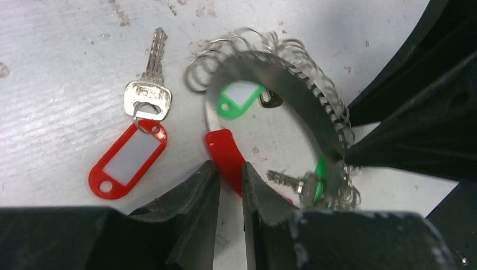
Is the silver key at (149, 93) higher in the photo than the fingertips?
Yes
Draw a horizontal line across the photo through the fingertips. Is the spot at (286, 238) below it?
Yes
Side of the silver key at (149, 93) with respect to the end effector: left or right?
Left
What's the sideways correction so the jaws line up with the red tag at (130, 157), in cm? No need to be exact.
Left by 5cm
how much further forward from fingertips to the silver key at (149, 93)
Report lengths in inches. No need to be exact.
1in
